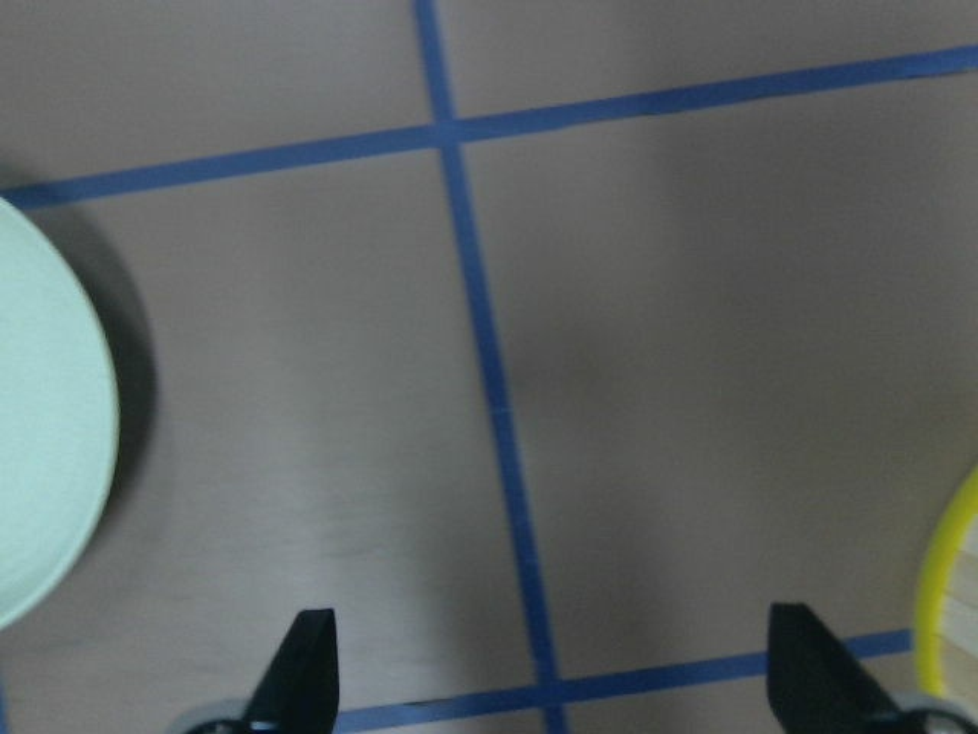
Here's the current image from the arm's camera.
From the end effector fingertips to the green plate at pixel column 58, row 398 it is 10 inches.
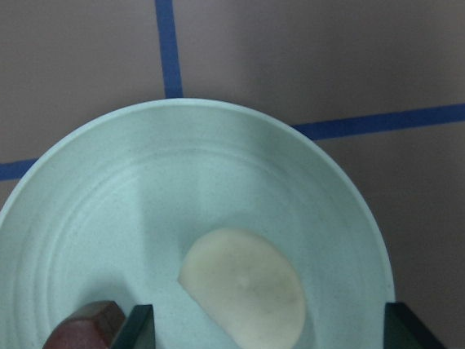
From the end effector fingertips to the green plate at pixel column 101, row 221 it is 4 inches.
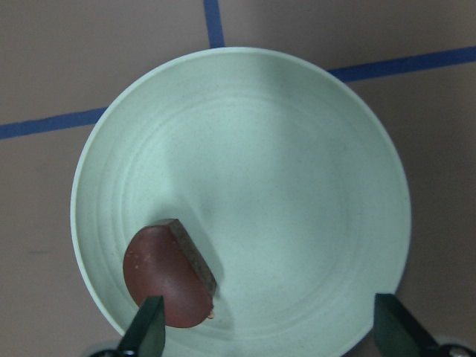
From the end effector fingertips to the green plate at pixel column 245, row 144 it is 4 inches.
